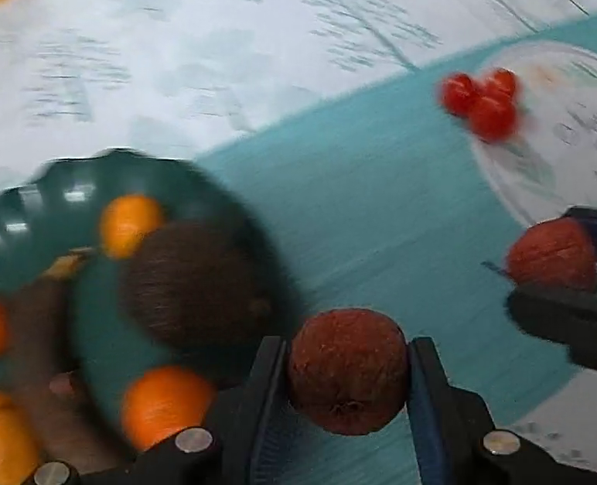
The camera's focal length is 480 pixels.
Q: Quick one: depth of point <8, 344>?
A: roughly 232 mm
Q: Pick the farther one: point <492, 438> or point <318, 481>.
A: point <318, 481>
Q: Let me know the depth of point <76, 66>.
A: roughly 342 mm
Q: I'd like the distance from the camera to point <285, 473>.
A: roughly 220 mm
